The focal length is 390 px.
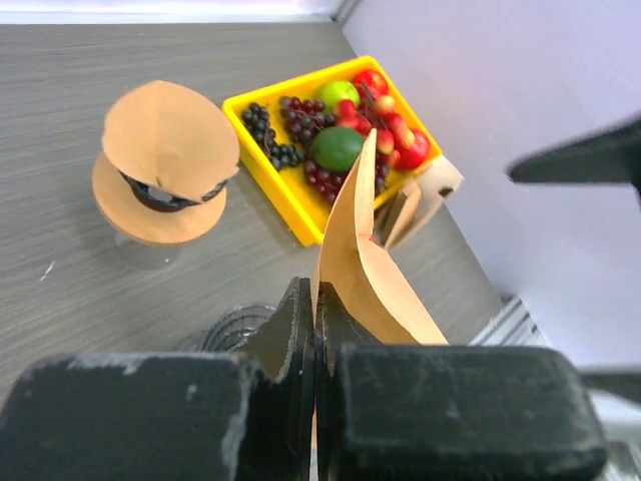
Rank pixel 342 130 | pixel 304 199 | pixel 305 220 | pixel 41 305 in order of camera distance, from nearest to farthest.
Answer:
pixel 41 305 < pixel 305 220 < pixel 342 130 < pixel 304 199

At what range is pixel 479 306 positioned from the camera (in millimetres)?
750

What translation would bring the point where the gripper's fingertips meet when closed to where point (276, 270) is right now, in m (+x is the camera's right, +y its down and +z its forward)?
(-0.060, 0.021, 0.412)

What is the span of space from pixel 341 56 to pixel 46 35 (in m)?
0.522

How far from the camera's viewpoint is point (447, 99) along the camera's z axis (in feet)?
2.545

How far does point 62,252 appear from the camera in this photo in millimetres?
435

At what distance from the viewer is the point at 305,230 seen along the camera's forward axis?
565 millimetres

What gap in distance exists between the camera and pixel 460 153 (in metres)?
0.794

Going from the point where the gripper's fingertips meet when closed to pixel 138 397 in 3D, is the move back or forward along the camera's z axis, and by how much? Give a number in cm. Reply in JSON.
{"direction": "back", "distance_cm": 11.7}

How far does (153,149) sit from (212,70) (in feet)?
1.129

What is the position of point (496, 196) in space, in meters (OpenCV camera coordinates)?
(0.344, -0.090, 0.770)

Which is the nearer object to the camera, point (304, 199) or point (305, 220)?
point (305, 220)

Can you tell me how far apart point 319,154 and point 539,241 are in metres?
0.459

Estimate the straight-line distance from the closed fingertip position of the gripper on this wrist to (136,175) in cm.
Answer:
20.0

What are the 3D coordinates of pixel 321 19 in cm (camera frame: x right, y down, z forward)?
(-0.1, -48.2, 84.4)

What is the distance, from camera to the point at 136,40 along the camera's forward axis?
0.586 meters

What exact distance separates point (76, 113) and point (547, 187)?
74.8 cm

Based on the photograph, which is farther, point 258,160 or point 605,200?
point 605,200

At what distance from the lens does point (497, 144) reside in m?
0.735

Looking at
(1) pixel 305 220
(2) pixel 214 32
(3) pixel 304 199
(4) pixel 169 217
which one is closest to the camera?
(4) pixel 169 217

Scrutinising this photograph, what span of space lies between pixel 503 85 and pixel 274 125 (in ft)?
1.348

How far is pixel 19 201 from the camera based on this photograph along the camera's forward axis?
17.03 inches

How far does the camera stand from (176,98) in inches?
13.08

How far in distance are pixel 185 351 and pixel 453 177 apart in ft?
1.578

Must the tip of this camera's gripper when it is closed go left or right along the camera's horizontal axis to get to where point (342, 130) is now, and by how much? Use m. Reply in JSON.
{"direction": "right", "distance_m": 0.034}

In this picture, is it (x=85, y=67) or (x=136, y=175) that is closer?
(x=136, y=175)

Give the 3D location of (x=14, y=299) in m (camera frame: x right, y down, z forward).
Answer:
(-0.315, 0.058, 0.399)
